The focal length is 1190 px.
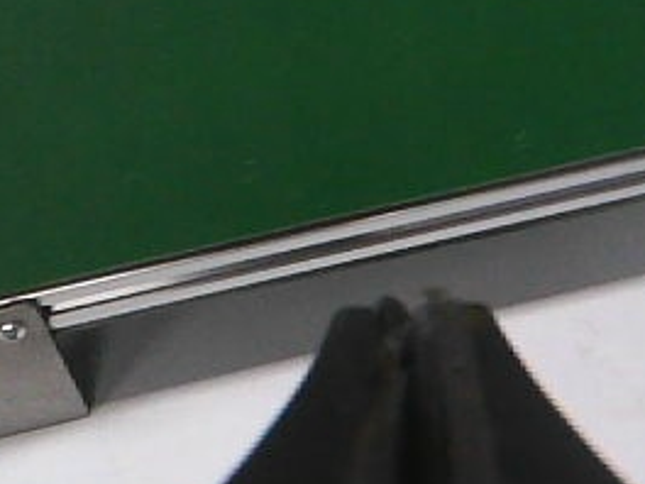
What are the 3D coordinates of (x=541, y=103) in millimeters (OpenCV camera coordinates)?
(66, -41, 356)

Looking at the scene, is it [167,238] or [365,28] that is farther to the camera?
[365,28]

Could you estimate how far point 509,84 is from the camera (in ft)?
1.185

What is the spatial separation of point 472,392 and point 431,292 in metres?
0.278

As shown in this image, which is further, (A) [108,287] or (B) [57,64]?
(B) [57,64]

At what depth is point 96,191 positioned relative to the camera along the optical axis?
35.3cm

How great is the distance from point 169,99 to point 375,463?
0.289m

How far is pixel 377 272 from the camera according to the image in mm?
411

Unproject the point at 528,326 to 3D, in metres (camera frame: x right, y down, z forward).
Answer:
(0.068, 0.028, 0.396)

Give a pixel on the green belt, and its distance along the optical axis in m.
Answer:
[409, 45], 0.374 m

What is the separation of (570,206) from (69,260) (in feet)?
0.475

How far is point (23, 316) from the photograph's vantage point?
1.114 feet

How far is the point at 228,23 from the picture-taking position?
38.6 cm

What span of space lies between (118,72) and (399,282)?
11.7cm

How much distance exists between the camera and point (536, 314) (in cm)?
39.8

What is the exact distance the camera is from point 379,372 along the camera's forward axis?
105mm

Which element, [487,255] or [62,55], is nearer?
[62,55]

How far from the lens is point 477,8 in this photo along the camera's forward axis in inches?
14.95
